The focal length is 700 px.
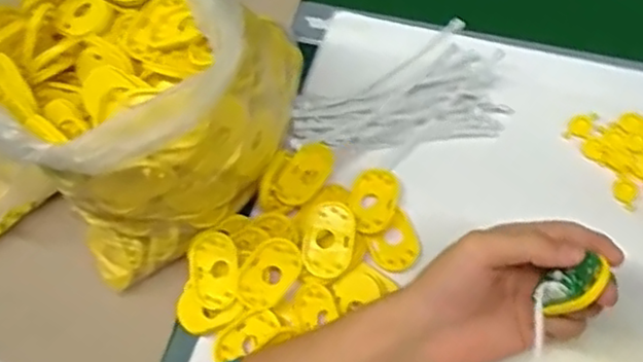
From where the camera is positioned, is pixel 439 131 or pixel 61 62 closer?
pixel 61 62

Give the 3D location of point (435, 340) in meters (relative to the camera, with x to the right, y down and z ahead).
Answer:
(0.073, 0.102, 0.444)

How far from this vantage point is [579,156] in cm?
51.9

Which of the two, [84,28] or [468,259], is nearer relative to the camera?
[468,259]

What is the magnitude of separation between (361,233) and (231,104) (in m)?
0.143

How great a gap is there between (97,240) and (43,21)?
16.3 cm

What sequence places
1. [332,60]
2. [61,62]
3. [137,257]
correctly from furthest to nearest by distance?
[332,60], [137,257], [61,62]

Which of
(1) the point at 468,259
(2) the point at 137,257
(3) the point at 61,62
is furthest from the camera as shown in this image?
(2) the point at 137,257

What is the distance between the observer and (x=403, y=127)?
549 mm

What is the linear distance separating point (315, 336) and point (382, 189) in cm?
13.1

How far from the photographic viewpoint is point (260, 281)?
19.98 inches

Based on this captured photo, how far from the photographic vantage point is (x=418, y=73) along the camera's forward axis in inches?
22.21

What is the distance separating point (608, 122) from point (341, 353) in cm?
27.1

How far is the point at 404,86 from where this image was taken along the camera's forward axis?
55.9cm

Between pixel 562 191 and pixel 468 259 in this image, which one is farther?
pixel 562 191

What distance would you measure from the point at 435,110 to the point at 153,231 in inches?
9.14

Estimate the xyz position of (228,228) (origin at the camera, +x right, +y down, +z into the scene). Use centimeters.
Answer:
(-6.9, 3.6, 52.8)

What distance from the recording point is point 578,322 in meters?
0.434

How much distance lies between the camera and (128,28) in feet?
1.612

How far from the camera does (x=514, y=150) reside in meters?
0.531

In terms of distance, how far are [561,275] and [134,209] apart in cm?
27.0

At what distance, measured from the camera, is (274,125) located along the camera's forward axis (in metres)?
0.508

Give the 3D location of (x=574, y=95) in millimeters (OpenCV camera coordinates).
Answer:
(199, -68, 539)
